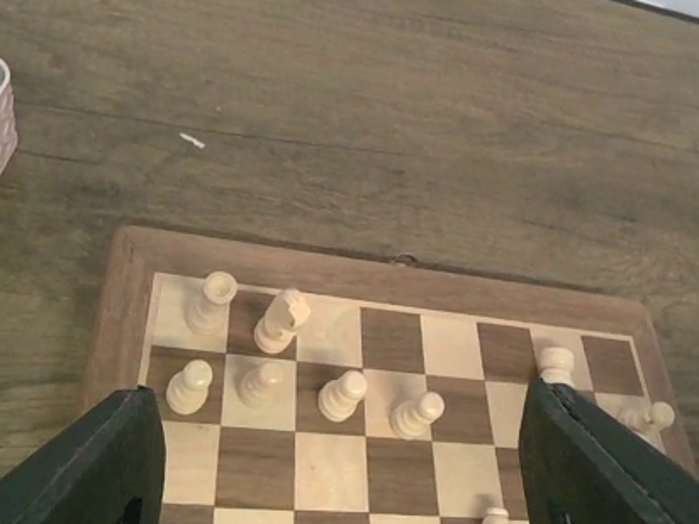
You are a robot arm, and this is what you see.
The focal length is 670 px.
> Distance from the end of the fingers to the board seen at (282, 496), please.
18.2 cm
